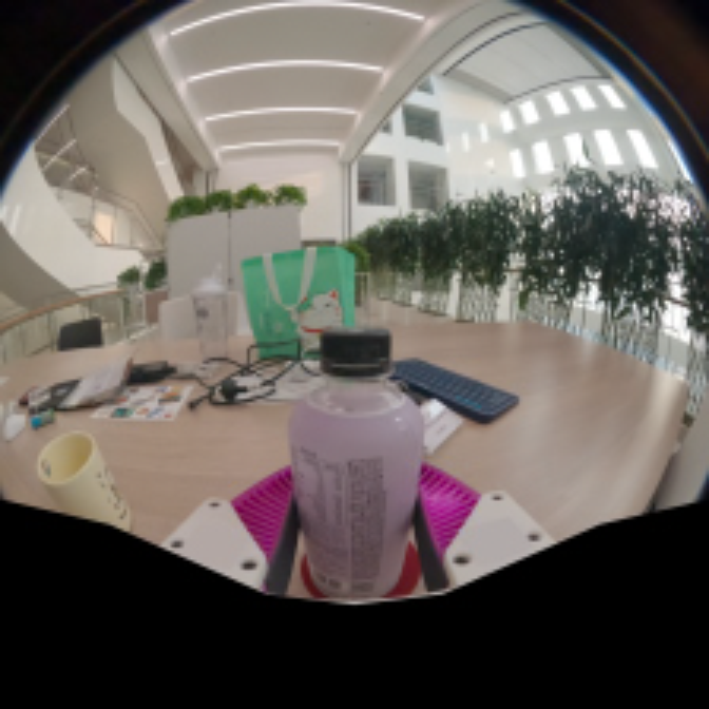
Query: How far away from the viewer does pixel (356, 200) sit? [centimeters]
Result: 646.4
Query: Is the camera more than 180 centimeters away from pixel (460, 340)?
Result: No
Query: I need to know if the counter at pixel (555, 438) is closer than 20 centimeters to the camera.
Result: No
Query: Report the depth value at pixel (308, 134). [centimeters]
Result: 565.4
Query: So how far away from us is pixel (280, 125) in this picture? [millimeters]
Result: 4989
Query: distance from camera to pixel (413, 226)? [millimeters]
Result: 3783
